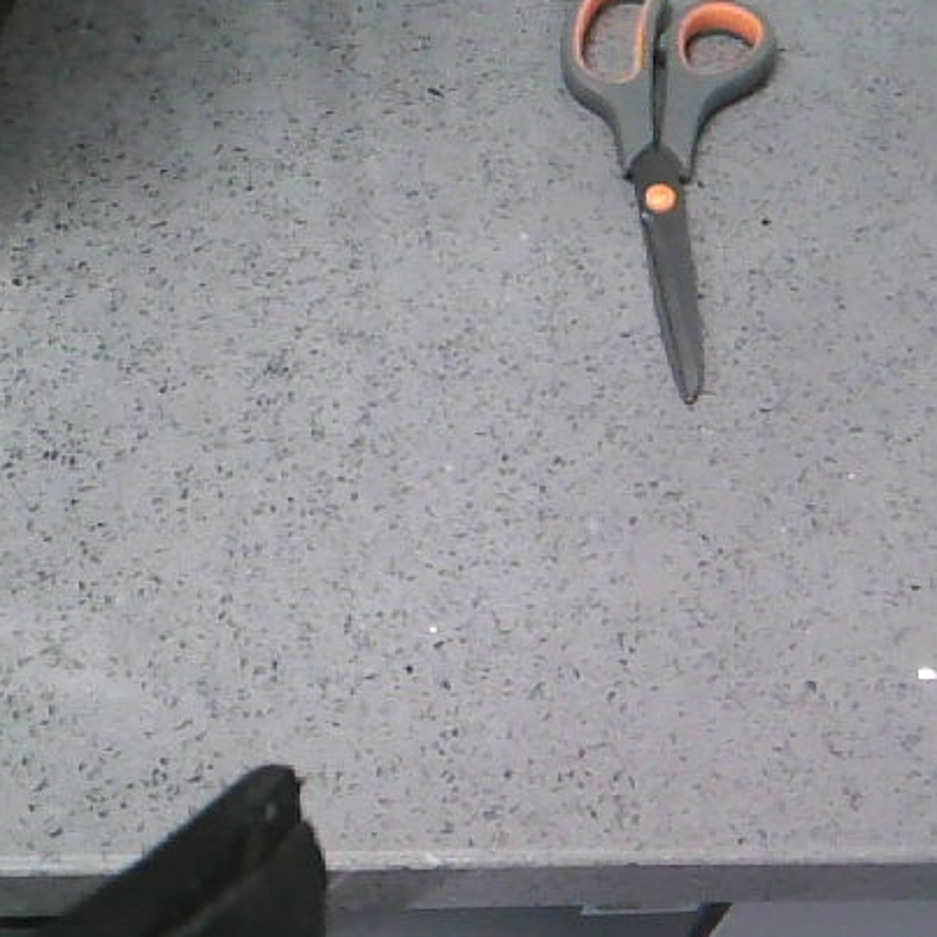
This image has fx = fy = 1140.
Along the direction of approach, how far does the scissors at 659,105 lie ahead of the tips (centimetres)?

Around 33.5 centimetres to go.

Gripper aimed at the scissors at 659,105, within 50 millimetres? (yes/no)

No.

